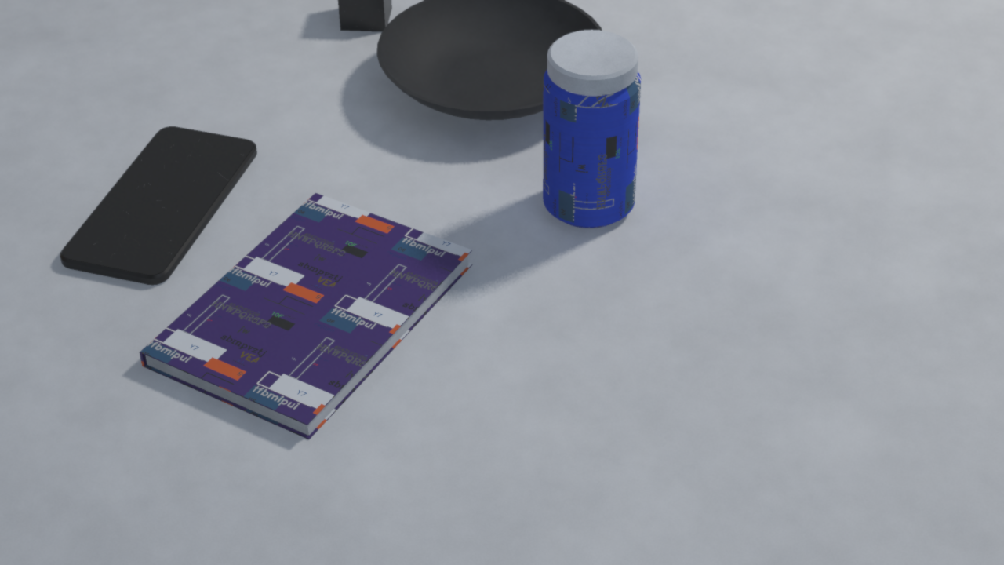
The range from the camera to pixel 758,187 is 111.3 cm.
Taking depth into account, the phone located at 159,205 and the book located at 307,314 are 16.0 cm apart.
The distance of the jar located at 591,128 from the bowl located at 477,53 is about 24.2 cm.
Of the bowl located at 477,53 and the jar located at 591,128, the more remote from the camera is the bowl.
The distance between the camera and the phone located at 159,205 comes out to 109.1 cm.
Relative to the camera, pixel 178,167 sits at a depth of 112.4 cm.
The distance between the camera and the book located at 307,314 comes out to 99.9 cm.
